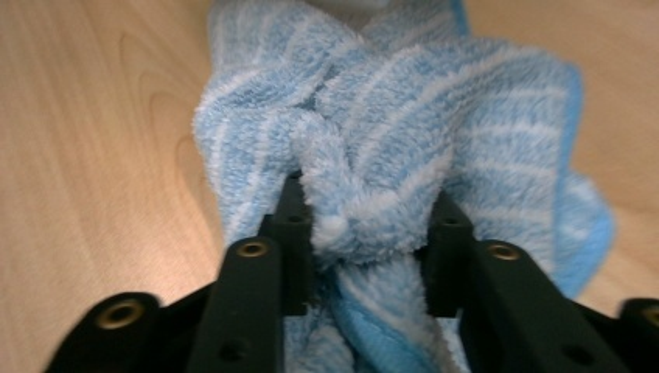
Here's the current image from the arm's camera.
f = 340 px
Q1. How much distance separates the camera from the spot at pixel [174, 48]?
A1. 162 mm

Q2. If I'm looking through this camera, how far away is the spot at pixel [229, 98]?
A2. 113 mm

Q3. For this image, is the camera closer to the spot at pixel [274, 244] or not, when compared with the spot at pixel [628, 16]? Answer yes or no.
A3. yes

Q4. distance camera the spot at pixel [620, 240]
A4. 115 mm

